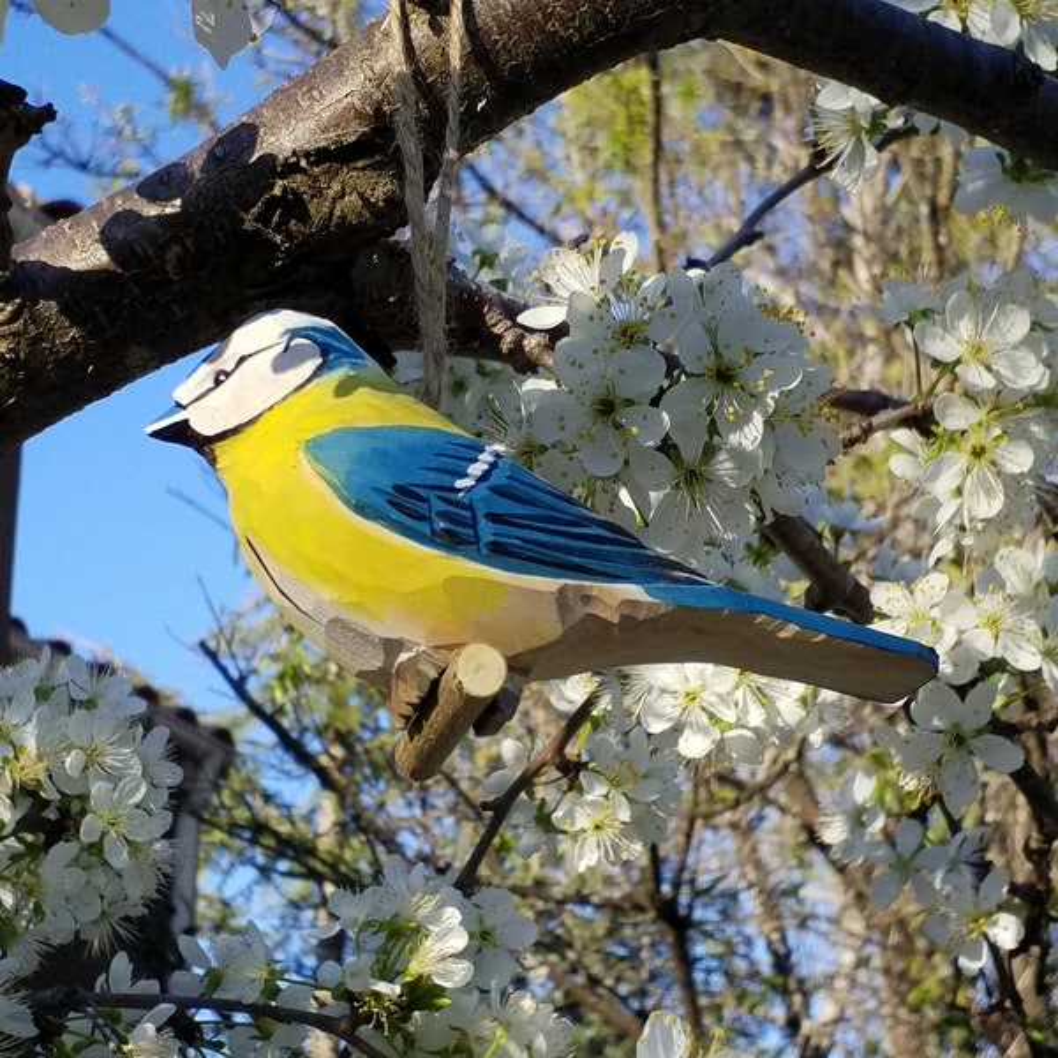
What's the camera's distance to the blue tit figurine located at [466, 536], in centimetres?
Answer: About 44.4 centimetres.
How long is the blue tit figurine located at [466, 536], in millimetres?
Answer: Roughly 150 millimetres.
